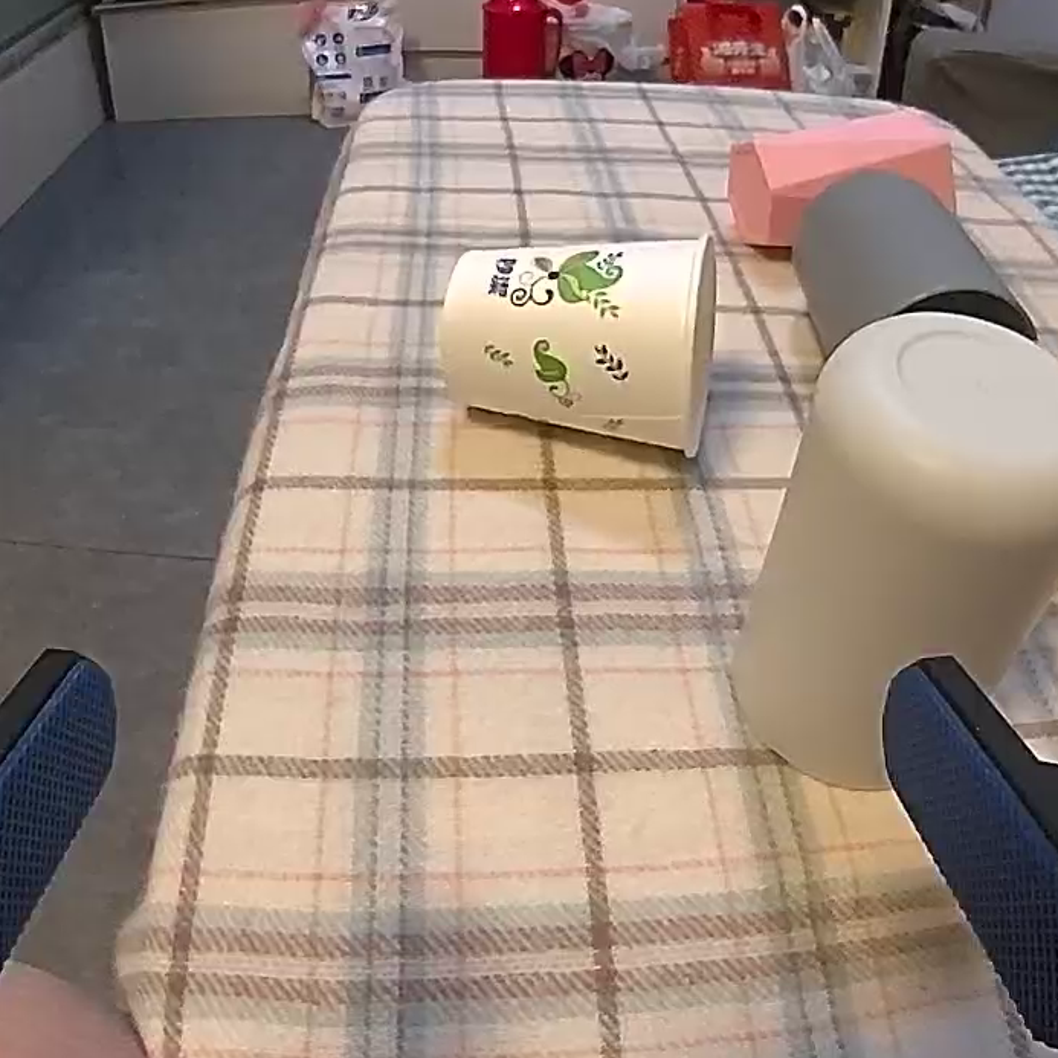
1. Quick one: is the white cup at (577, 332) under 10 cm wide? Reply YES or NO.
YES
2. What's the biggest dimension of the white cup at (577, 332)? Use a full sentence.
Lengthwise, the white cup at (577, 332) comes in at around 8.6 cm.
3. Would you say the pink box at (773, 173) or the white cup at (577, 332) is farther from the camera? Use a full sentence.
Comparing how far the pink box at (773, 173) and the white cup at (577, 332) are from the camera, the farther is the pink box.
